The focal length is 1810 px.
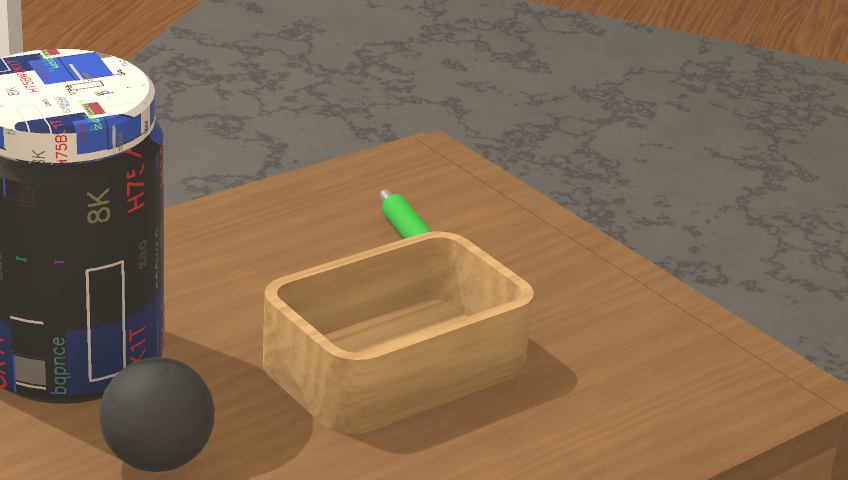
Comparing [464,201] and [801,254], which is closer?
[464,201]

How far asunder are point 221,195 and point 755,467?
276mm

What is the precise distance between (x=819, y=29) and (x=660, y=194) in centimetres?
201.3

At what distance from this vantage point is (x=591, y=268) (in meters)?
0.778

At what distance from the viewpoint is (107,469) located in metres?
0.636

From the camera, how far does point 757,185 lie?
149.3 centimetres

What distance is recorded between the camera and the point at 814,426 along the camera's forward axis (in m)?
0.688

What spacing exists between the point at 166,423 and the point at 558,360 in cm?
17.4

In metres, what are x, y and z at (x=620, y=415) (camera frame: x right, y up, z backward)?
(0.074, -0.066, -0.685)

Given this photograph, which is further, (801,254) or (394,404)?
(801,254)

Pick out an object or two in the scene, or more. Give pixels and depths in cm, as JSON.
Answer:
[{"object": "jar", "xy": [78, 223], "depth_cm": 62.4}, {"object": "tray", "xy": [388, 313], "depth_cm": 73.0}]

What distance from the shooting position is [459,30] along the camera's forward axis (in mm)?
1727

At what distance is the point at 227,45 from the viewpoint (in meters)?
1.661

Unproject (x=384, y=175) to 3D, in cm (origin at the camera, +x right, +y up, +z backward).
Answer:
(-1.8, 3.0, -83.9)

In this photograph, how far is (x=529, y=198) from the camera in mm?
828

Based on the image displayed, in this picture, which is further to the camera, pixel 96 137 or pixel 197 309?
pixel 197 309

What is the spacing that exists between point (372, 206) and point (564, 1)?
2.645m

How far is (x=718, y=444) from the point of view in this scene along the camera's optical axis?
2.209ft
